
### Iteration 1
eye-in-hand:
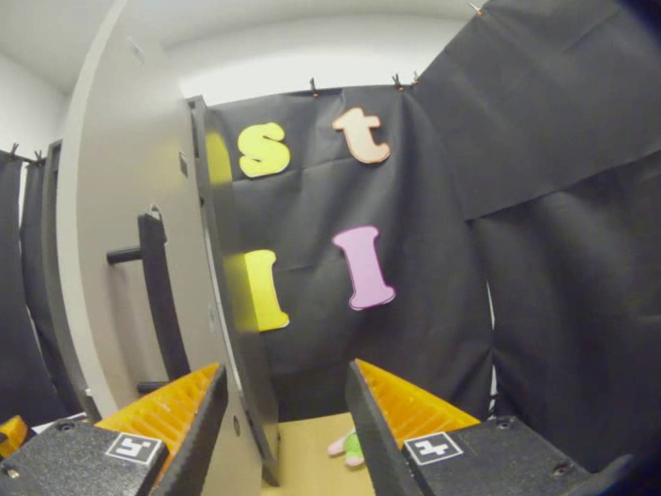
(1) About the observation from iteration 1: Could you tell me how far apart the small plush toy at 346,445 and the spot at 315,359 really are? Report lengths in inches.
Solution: 14.6 inches

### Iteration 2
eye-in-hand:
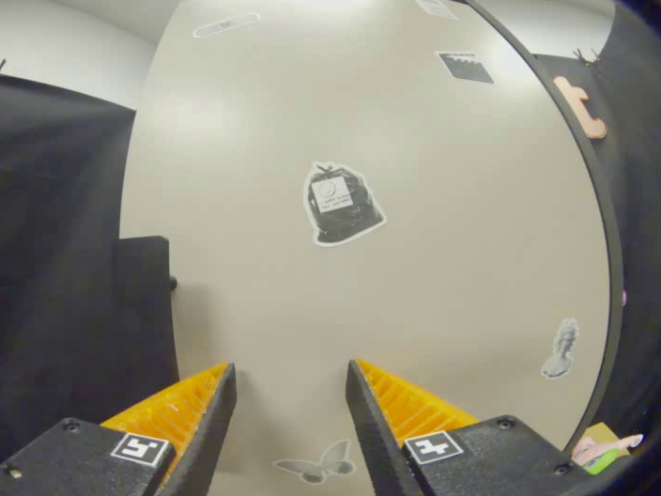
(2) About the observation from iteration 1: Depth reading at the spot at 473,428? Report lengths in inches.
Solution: 2.9 inches
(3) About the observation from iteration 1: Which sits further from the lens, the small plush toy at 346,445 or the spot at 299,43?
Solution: the spot at 299,43
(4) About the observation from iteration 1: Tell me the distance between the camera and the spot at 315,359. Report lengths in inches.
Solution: 34.4 inches
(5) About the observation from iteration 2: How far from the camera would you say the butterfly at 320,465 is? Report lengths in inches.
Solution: 5.5 inches
